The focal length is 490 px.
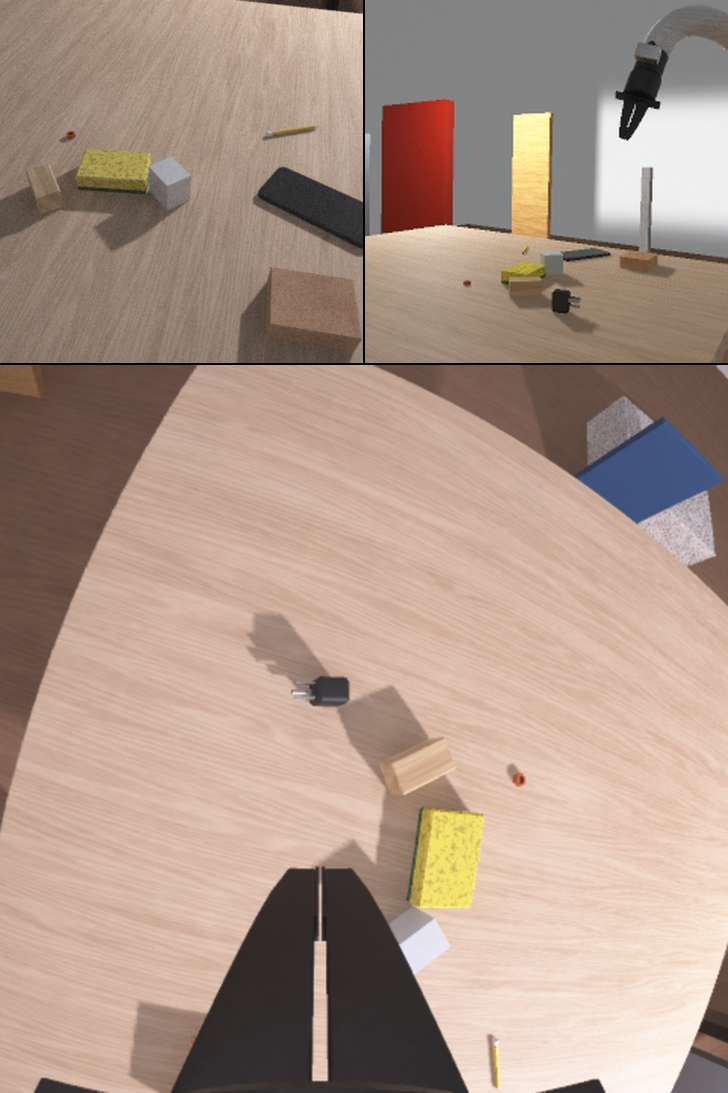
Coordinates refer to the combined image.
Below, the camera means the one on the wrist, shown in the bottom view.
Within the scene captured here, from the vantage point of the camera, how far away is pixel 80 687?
1.229 feet

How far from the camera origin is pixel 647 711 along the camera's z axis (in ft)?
2.03

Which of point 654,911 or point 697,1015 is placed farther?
point 697,1015

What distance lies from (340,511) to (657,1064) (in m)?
1.01

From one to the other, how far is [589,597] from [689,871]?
0.46 metres

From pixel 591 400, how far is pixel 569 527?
6.742ft

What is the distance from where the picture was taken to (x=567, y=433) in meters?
1.76

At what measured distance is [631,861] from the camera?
0.59m

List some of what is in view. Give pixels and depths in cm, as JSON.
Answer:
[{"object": "plug", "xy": [325, 691], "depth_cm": 41.5}, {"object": "block", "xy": [417, 766], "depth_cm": 44.9}, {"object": "sponge", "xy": [444, 858], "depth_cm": 45.8}, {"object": "pencil", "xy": [496, 1063], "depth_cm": 49.4}]

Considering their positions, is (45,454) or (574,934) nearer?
(574,934)

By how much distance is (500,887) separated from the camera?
510 millimetres

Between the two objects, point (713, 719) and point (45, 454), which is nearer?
point (713, 719)

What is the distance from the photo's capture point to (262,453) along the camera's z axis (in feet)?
1.47

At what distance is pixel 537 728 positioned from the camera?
1.774ft

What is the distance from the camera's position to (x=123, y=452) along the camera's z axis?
1.12m

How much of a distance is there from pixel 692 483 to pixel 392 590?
1.60m

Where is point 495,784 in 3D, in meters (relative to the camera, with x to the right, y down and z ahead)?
(0.142, 0.059, 0.515)

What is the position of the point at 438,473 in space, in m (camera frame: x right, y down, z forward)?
(0.094, -0.300, 0.521)
